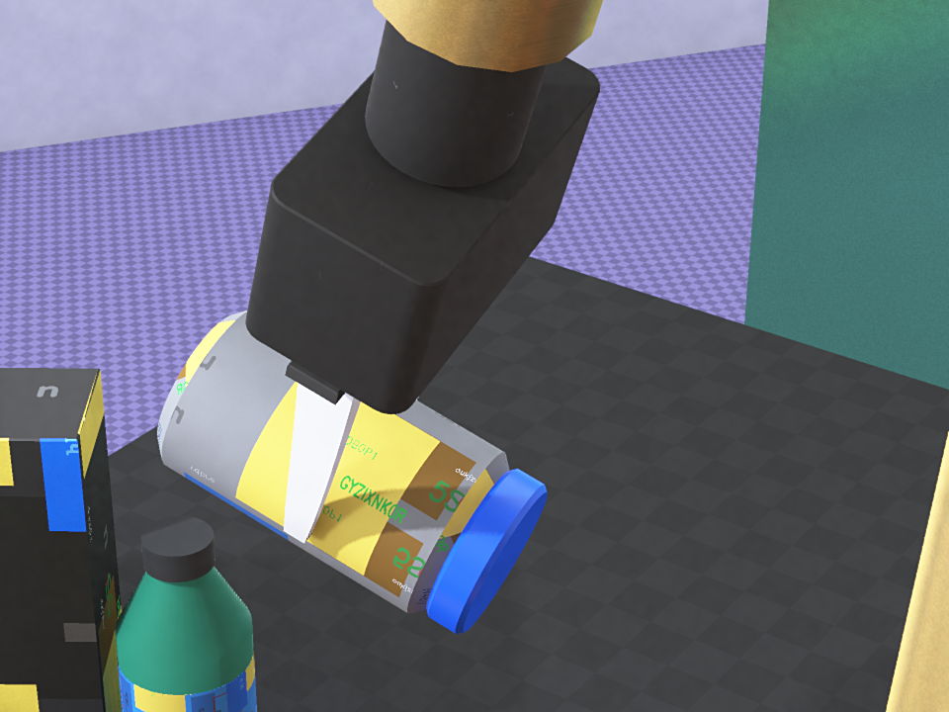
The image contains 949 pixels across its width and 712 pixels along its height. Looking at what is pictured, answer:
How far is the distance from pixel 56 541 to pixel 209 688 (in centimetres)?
9.0

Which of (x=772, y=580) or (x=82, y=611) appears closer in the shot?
(x=82, y=611)

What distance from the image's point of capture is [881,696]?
3.496 ft

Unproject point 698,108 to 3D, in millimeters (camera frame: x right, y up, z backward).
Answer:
(381, 421, -3750)

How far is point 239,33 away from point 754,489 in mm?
2536

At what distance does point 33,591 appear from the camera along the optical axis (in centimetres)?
91.2

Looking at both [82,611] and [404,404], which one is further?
[82,611]

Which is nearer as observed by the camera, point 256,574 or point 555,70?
point 555,70

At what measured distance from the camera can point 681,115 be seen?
372.3cm

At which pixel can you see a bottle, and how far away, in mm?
(184,628), 913 mm

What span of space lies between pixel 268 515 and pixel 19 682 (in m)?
0.222

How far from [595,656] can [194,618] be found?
25.4 centimetres

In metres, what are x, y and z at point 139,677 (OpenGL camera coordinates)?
(-0.140, -0.135, -0.922)

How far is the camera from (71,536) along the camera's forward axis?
0.899 m

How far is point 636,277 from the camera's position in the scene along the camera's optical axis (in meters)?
3.199

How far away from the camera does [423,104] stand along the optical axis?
0.608m

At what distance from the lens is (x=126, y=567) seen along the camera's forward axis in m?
1.157

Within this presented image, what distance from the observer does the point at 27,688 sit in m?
0.937
